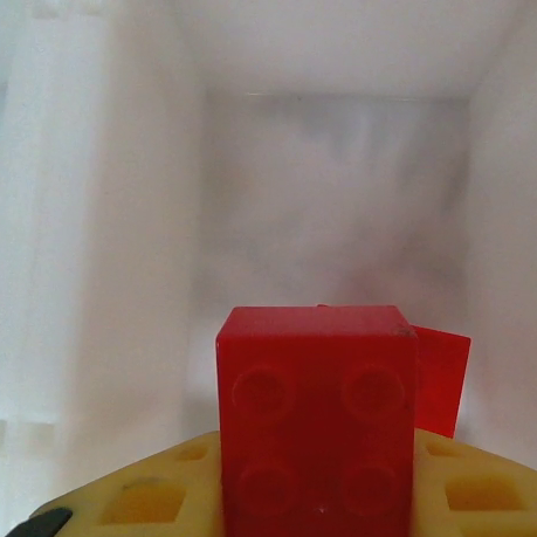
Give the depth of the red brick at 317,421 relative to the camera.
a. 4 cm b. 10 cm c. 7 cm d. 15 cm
c. 7 cm
